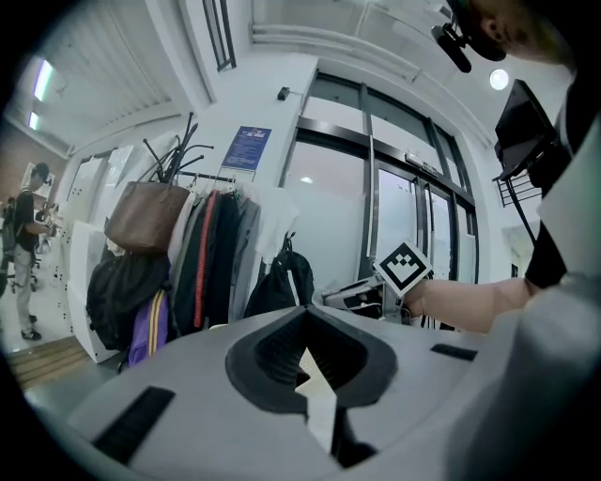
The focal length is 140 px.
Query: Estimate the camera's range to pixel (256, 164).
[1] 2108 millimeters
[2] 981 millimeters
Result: [2] 981 millimeters
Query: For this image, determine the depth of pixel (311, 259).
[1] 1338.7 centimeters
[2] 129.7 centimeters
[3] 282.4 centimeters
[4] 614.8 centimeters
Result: [2] 129.7 centimeters
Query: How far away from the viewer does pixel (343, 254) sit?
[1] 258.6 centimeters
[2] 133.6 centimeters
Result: [2] 133.6 centimeters
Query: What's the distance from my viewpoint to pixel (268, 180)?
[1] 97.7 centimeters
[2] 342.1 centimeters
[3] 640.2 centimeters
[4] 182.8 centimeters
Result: [1] 97.7 centimeters
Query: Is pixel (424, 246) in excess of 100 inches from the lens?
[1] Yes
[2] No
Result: [2] No
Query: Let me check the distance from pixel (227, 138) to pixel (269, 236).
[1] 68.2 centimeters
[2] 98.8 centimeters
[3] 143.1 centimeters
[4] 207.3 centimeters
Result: [2] 98.8 centimeters
